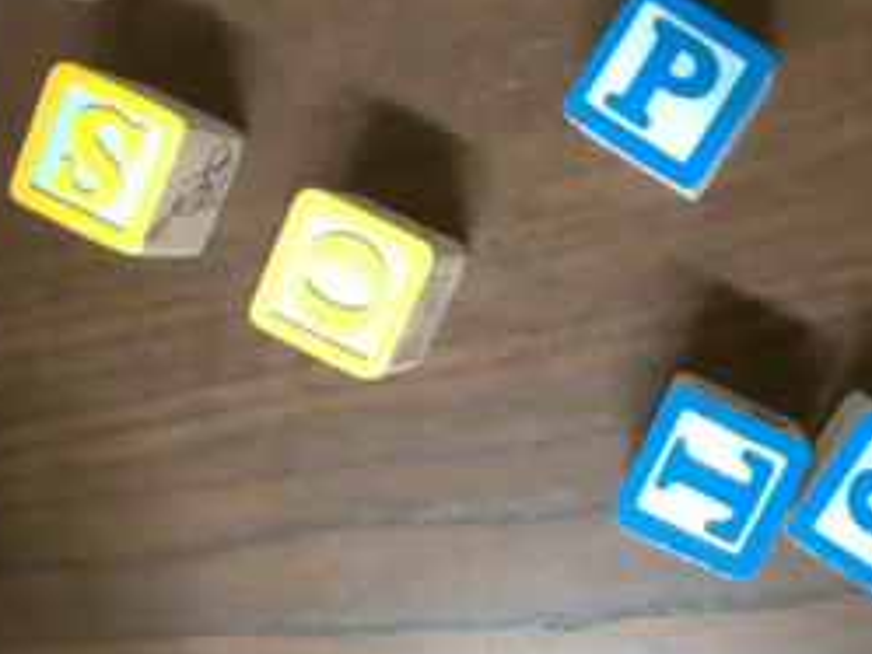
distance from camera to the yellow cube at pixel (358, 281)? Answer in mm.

It's 222 millimetres away.

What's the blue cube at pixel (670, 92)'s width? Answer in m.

I'd put it at 0.030 metres.

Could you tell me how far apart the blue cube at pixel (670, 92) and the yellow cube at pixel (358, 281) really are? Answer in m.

Approximately 0.070 metres.

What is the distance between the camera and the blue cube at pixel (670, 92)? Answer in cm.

About 21.1 centimetres.

